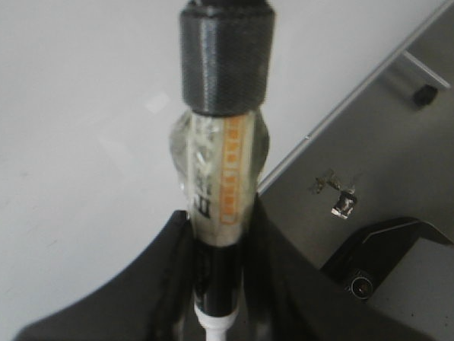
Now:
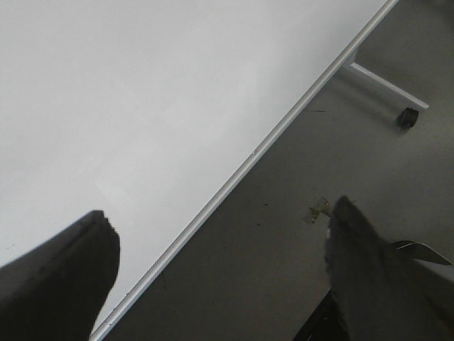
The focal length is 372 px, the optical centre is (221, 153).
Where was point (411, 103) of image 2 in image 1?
[432, 79]
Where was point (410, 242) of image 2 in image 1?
[416, 219]
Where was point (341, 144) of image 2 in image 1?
[354, 115]
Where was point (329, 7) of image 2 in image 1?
out of view
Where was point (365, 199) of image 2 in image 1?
[373, 173]
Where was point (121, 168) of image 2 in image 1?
hidden
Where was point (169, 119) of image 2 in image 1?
hidden
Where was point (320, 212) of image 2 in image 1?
[326, 183]
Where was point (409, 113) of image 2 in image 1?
[427, 89]
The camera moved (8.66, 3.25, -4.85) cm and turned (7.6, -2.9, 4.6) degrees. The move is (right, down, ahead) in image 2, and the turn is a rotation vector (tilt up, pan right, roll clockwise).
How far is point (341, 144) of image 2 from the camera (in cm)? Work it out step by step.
Same point in image 1: (354, 115)
Lens distortion: small
Corrected for the turn = (354, 115) rotated by (-7.6, 2.9, -4.6) degrees = (373, 153)
Disparity in x = 373 − 341 = 32 px
Pixels from centre = 373 − 221 = 152 px
Depth = (focal length × move right − pixels from centre × move ahead) ÷ disparity = (372 × 8.66 − 152 × (-4.85)) ÷ 32 = (3221.52 − (-737.2)) ÷ 32 = 3958.72 ÷ 32 = 123.7 cm
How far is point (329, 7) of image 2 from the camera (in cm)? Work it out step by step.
Same point in image 1: out of view, so can't triangulate
Estimated depth ≈ 51.5 cm
